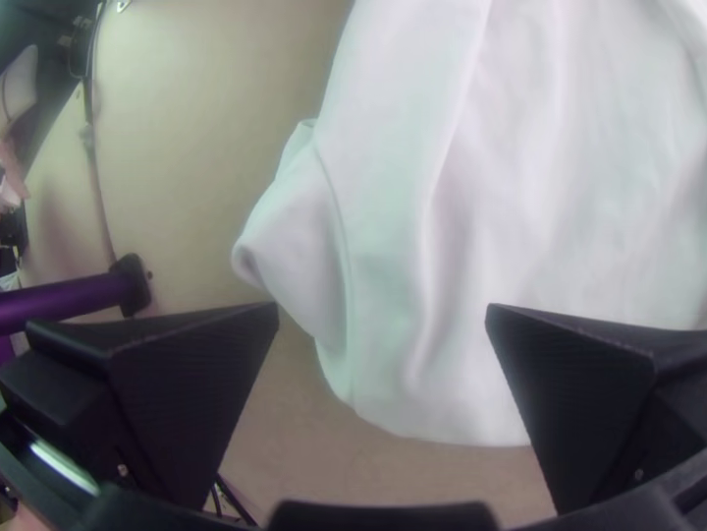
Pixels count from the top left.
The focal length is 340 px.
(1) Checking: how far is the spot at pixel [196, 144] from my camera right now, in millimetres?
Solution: 206 millimeters.
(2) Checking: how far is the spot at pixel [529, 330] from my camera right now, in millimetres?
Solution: 79 millimeters.
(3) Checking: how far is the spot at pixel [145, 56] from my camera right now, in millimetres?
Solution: 215 millimeters.
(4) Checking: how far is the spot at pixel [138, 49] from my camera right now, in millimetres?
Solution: 217 millimeters.
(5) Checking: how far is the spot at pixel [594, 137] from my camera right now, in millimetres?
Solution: 136 millimeters.
